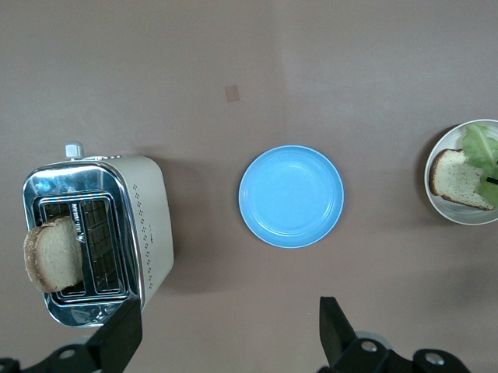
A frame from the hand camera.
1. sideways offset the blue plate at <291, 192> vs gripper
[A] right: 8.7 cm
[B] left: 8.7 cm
[A]
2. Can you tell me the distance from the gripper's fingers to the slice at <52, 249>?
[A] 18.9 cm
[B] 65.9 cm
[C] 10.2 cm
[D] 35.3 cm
[D]
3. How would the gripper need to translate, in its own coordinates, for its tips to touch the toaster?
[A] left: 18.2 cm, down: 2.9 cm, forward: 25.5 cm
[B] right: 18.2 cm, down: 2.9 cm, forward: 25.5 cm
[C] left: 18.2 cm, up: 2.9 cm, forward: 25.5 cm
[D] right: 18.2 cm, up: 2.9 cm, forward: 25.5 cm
[C]
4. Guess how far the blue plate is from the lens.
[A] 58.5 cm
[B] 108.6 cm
[A]
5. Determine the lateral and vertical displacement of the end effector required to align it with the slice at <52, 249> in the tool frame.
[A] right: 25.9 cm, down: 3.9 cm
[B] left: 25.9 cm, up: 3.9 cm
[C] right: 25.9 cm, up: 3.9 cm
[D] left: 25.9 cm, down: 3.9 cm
[D]
